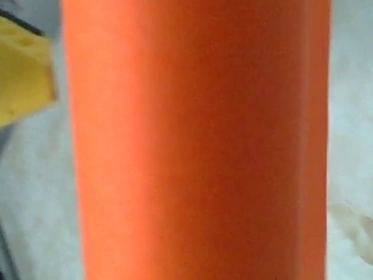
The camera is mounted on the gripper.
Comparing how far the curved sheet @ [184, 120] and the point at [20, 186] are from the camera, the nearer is the curved sheet @ [184, 120].
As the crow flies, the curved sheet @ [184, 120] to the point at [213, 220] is 1.0 cm.
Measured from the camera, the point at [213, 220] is 4.7 cm away.
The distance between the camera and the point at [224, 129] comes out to 4.6 cm.
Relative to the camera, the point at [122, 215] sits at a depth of 4.8 cm.
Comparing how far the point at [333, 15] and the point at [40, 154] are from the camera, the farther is the point at [40, 154].
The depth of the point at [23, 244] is 55.6 cm.
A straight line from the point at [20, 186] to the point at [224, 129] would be 59.9 cm long.
